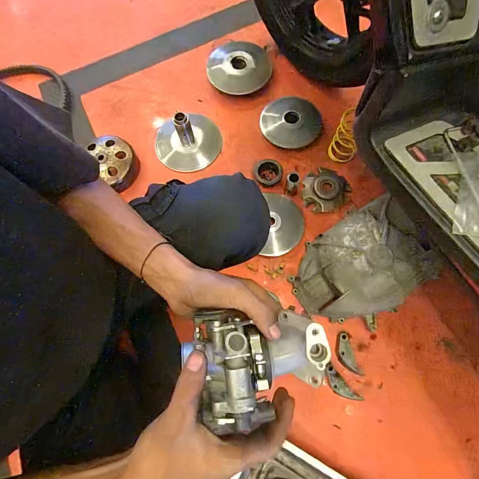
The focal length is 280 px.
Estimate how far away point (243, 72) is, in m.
0.75
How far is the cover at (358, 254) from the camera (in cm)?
59.7
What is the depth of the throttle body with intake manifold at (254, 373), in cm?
25.0
